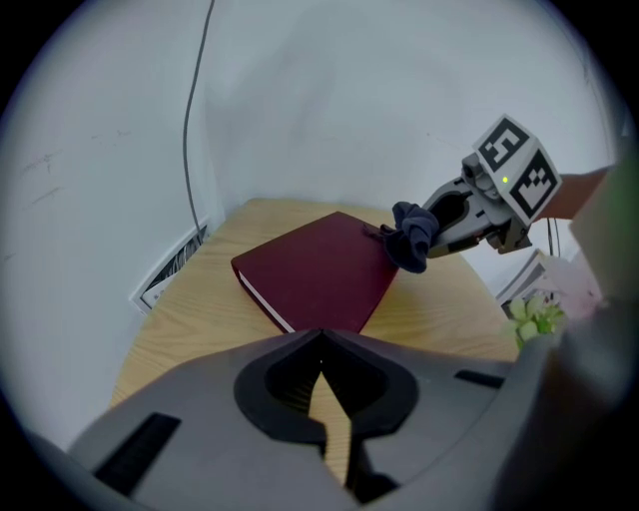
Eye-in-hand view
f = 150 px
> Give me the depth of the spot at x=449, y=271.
About 0.256 m from the camera.
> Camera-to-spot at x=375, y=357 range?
Maybe 0.062 m.
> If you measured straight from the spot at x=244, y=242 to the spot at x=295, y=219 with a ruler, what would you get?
Best guess: 0.138 m.
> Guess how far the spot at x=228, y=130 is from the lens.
Close to 0.327 m.
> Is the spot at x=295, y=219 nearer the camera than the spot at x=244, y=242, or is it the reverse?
It looks like the spot at x=244, y=242 is nearer.
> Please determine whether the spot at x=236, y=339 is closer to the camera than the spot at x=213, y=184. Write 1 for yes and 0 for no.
1
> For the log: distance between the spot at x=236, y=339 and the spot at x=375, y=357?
Roughly 0.144 m.
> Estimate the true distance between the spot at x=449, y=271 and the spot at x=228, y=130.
It's about 0.679 m.
